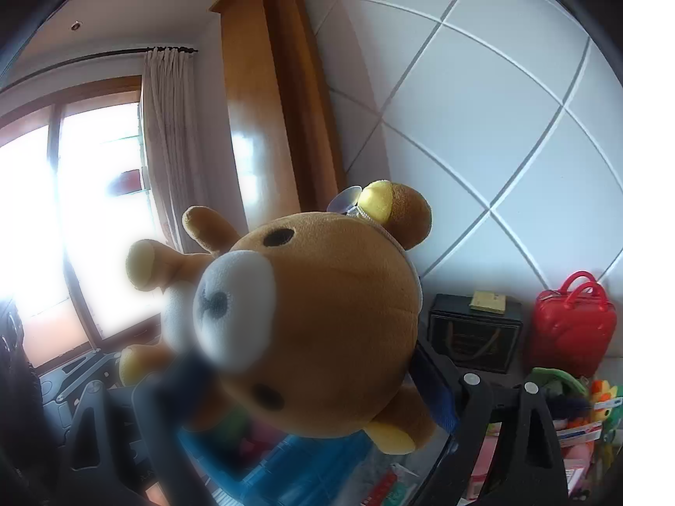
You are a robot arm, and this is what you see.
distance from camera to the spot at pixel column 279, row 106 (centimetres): 63.3
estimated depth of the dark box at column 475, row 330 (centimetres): 49.3
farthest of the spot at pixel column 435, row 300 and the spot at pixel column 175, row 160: spot at pixel column 175, row 160
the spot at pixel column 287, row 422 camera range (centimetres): 8.0
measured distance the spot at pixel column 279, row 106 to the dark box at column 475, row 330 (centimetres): 86.3
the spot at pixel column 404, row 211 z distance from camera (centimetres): 9.7
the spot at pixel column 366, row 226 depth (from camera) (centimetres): 9.2
